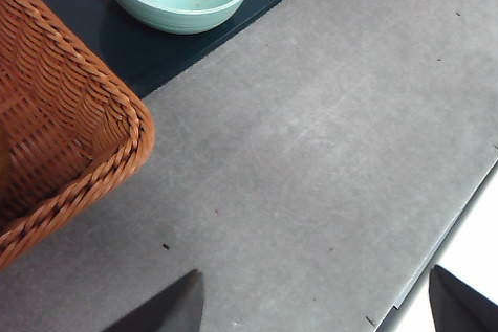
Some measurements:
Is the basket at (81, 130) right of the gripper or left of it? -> left
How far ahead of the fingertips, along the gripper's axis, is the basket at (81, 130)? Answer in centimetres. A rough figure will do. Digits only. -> 21
